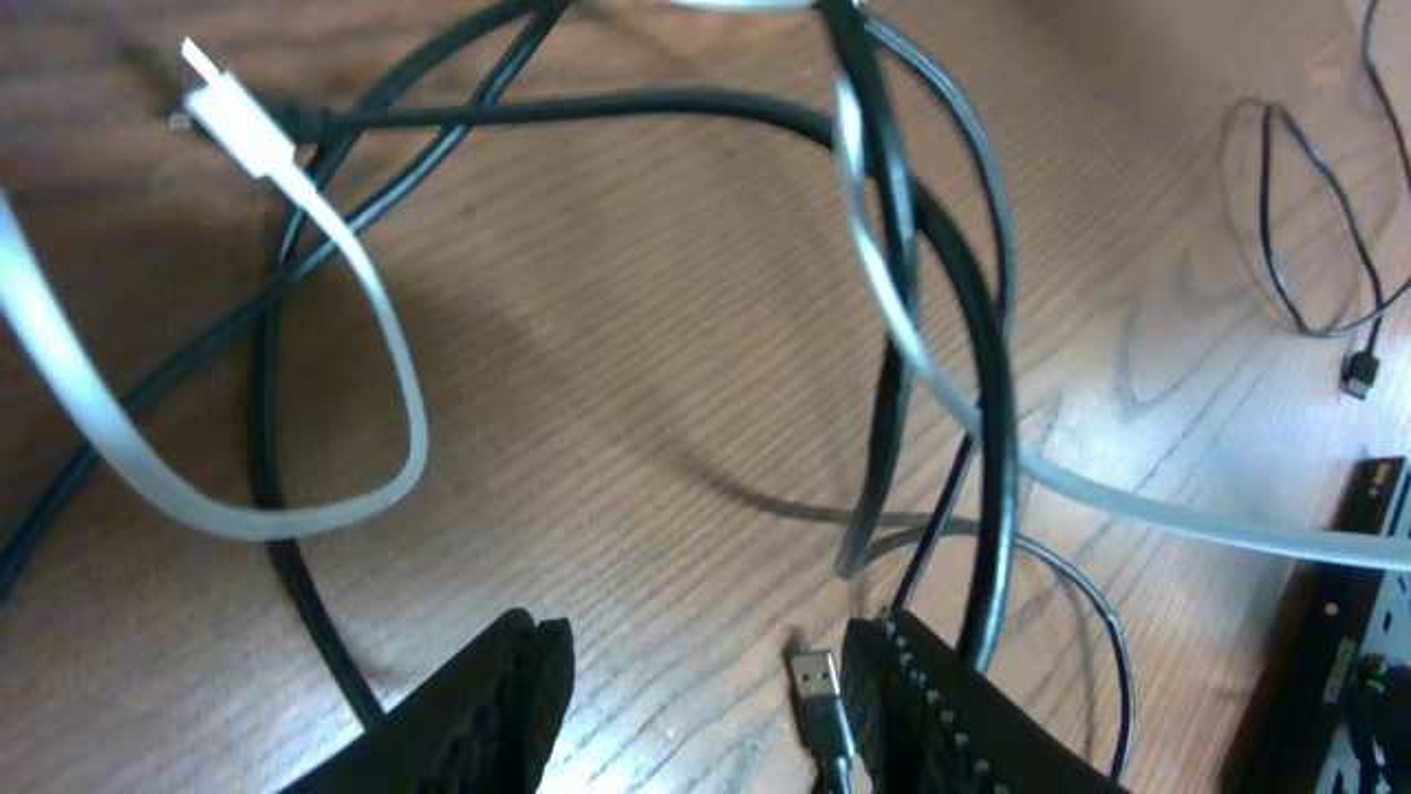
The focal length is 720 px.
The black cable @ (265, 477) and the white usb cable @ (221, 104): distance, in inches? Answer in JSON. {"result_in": 3.2}
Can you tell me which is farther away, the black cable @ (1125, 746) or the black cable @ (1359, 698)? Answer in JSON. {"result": "black cable @ (1359, 698)"}
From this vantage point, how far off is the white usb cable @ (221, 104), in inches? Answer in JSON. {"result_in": 6.1}
